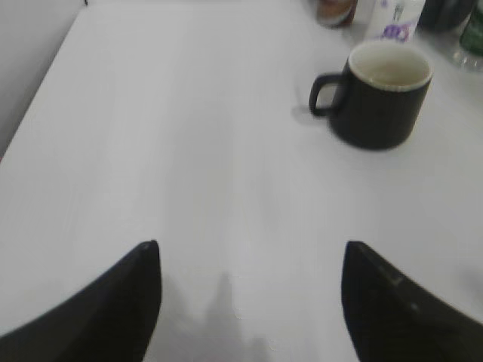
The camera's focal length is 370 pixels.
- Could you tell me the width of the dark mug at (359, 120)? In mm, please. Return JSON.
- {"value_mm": 97}
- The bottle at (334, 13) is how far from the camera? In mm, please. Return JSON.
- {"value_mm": 538}
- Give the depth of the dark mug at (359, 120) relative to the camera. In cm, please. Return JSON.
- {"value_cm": 37.5}
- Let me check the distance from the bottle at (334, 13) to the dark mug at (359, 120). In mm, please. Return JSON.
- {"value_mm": 240}
